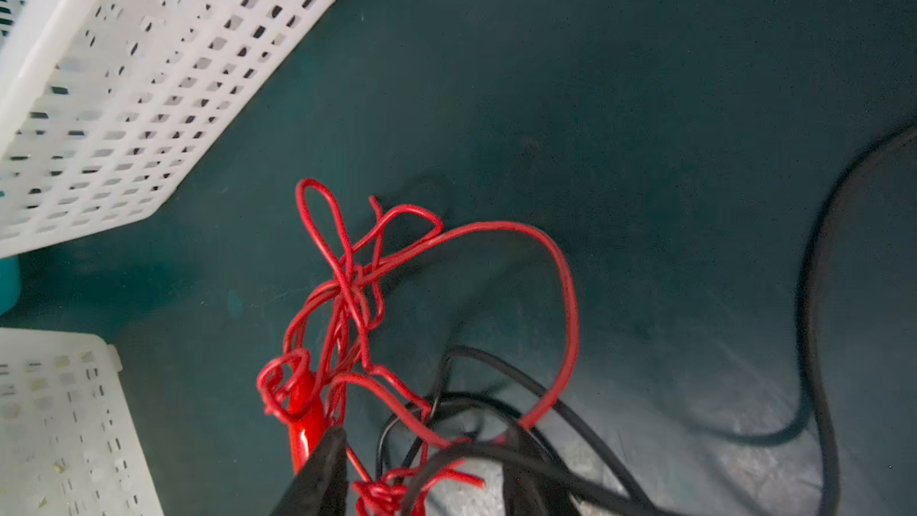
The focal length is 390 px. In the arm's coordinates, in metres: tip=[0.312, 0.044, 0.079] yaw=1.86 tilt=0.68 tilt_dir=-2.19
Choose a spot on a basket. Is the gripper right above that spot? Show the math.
Basket: at (72, 30)
Going straight down, the gripper lands at: (491, 370)
Error right in the image ≈ -0.073 m
Error up in the image ≈ 0.096 m
Image right, in the arm's axes = (cos(yaw), sin(yaw)) = (cos(1.86), sin(1.86)) = (-0.285, 0.958)
Image up, in the arm's axes = (-sin(yaw), cos(yaw)) = (-0.958, -0.285)
Move = error right * image right + error up * image up = -0.073 * (-0.285, 0.958) + 0.096 * (-0.958, -0.285) = (-0.071, -0.097) m
Goal = tip + move = (0.312, 0.044) + (-0.071, -0.097) = (0.241, -0.053) m
Length of the move = sqrt((-0.071)^2 + (-0.097)^2) = 0.120 m
Lined up (within 0.02 m)? 0.120 >= 0.02, so no
